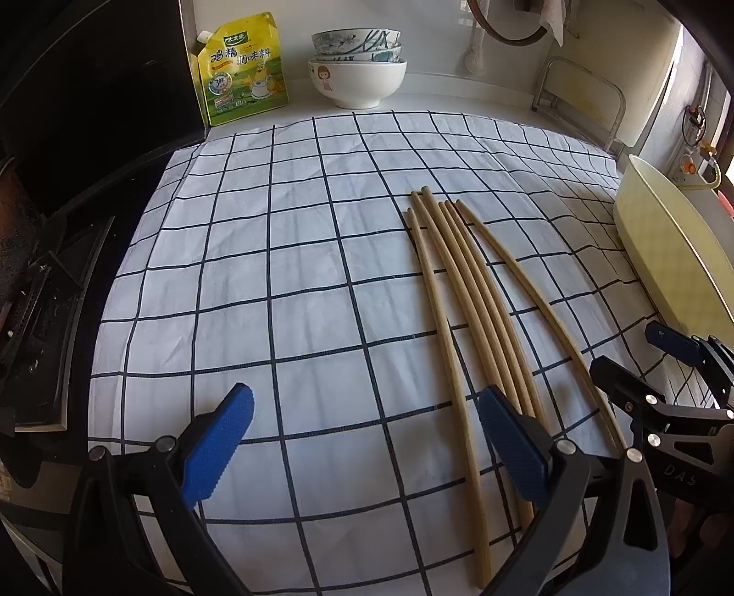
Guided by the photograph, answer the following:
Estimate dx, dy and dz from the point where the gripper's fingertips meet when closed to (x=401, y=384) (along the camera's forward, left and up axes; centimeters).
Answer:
(0.3, -1.7, -0.3)

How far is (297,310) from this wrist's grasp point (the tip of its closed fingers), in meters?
0.06

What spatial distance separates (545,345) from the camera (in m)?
0.14

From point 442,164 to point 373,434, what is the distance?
0.792ft

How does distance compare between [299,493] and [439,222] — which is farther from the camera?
[439,222]

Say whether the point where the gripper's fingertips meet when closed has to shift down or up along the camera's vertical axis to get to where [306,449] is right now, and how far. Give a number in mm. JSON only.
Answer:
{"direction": "down", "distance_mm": 29}

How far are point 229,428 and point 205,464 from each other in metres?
0.02

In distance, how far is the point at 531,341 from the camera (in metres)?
0.15

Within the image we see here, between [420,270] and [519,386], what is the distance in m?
0.09

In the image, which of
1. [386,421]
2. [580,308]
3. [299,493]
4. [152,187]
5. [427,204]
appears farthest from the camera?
[152,187]

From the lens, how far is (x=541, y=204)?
22.0 cm

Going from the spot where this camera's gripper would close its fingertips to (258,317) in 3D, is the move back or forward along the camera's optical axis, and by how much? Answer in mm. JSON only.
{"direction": "forward", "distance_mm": 18}

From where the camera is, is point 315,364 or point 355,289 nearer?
point 315,364

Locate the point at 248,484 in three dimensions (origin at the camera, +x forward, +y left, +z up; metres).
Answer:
(0.101, 0.054, -0.081)

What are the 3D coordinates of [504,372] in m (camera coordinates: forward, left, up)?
(0.131, -0.072, -0.034)

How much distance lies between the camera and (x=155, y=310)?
14.4 cm

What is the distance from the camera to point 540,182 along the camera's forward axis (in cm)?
24.1

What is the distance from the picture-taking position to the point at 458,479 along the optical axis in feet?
0.35

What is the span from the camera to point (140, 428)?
0.339 ft

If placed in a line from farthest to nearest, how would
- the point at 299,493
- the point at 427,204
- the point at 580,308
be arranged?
the point at 427,204 → the point at 580,308 → the point at 299,493

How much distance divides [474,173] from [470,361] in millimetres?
193

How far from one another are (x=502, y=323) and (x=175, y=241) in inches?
9.03

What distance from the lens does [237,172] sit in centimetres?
22.3

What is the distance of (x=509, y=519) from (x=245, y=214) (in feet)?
0.85

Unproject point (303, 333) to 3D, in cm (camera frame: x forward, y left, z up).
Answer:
(14.6, 3.3, -1.3)

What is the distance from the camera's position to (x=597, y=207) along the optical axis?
0.24 m

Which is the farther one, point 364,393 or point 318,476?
point 364,393
